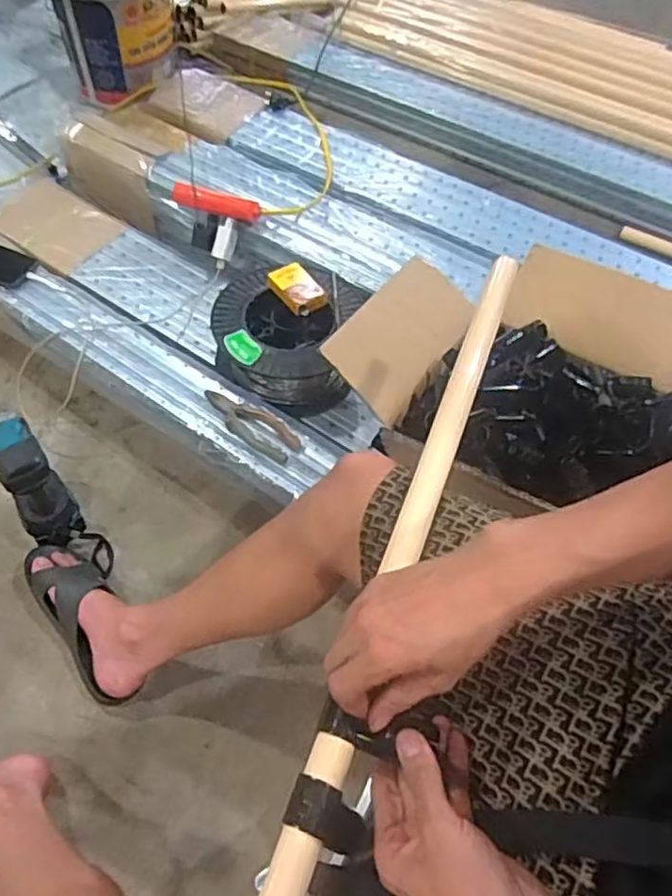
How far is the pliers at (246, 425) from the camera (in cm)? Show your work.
Edges: (204, 394), (304, 449)
True size across the view ≈ 16.3 cm
Size in pixels = √((304 - 204)² + (449 - 394)²) = 114 px
Focal length ≈ 660 px
Distance from the camera = focal length · true size / size in pixels = 660 · 16.3 / 114 = 94.4 cm
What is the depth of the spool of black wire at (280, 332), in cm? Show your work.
Edges: (213, 303), (364, 302)
True size across the view ≈ 24.4 cm
Size in pixels = √((364 - 213)² + (303 - 302)²) = 151 px
Distance from the camera = focal length · true size / size in pixels = 660 · 24.4 / 151 = 106.6 cm
